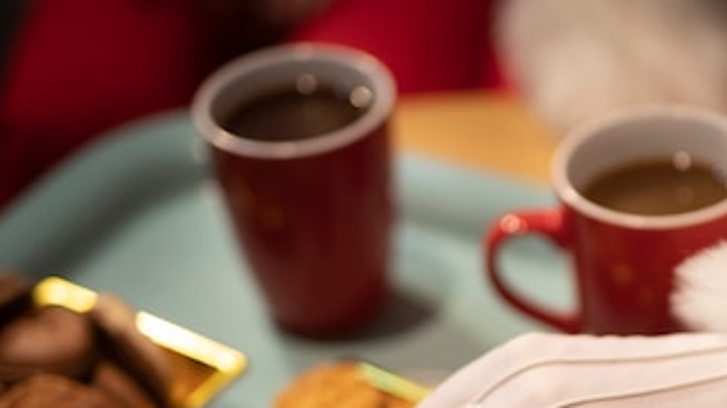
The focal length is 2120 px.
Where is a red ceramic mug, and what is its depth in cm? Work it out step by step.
Location: (306, 179)
Endpoints: (282, 45), (333, 335)
Size in pixels = sqrt((333 - 282)^2 + (335 - 45)^2) = 294 px
Actual size: about 12.1 cm
Depth = focal length * actual size / size in pixels = 2120 * 12.1 / 294 = 87.3 cm
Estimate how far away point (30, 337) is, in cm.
79.2
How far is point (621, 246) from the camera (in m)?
0.792
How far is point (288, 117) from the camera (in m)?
0.878
